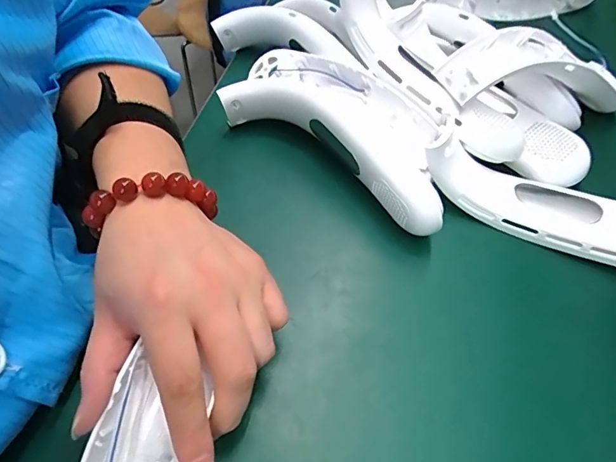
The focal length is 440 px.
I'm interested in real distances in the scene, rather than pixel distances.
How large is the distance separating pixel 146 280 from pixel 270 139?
19.9 centimetres

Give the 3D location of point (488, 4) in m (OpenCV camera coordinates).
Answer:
(0.196, -0.247, 0.485)

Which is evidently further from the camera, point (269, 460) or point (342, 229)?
point (342, 229)

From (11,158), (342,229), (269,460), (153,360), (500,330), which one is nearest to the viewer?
(153,360)

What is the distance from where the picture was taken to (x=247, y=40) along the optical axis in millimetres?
421

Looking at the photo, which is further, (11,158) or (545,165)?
(545,165)

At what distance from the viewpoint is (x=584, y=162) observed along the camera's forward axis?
33.7cm

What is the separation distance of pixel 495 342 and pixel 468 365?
0.079 ft

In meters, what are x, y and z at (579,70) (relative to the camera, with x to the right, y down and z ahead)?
(0.193, -0.115, 0.321)

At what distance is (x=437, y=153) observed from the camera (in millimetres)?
307

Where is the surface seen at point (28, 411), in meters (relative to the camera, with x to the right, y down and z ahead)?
(-0.144, 0.093, 0.219)

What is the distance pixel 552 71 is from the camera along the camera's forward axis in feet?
1.10

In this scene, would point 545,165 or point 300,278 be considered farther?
point 545,165

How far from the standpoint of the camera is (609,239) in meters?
0.31

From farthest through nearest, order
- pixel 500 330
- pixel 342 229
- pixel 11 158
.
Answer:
pixel 342 229
pixel 500 330
pixel 11 158

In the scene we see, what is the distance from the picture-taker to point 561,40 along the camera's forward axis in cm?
35.8

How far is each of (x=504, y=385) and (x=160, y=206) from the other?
23.5cm

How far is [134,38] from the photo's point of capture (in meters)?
0.31

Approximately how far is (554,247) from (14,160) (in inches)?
13.89

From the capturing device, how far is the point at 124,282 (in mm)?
210

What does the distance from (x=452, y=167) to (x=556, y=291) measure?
0.11 m

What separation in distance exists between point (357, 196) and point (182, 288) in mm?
176

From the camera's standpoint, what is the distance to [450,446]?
0.885 feet
